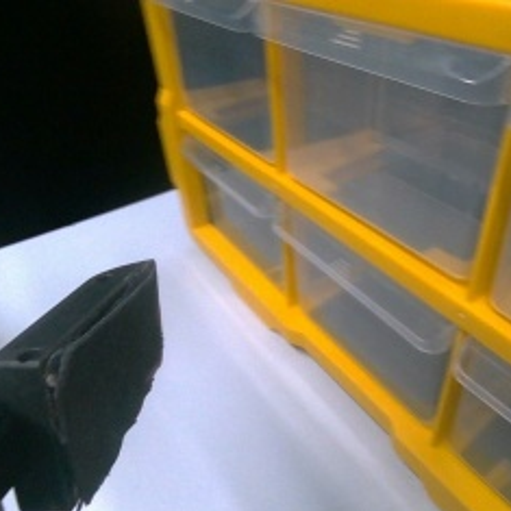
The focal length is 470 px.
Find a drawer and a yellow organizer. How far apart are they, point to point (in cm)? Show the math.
Drawer: pixel (379, 342), depth ~ 23.7 cm
Yellow organizer: pixel (405, 159), depth ~ 17.3 cm
Difference across the image ~ 7.8 cm
Depth difference = 23.7 - 17.3 = 6.4 cm
Straight-line distance = sqrt(difference across the image**2 + depth difference**2) = sqrt(7.8**2 + 6.4**2) = 10.1 cm
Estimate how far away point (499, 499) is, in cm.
20.4
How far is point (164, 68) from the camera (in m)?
0.309
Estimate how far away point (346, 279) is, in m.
0.214
